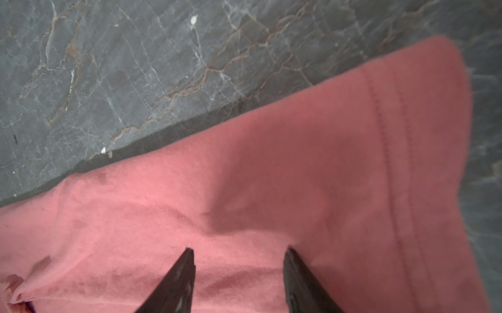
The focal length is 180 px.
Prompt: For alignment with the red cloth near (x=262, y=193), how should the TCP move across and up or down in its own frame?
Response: 1.3 centimetres right, 2.9 centimetres up

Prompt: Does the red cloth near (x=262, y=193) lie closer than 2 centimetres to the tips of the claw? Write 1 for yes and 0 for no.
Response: 0

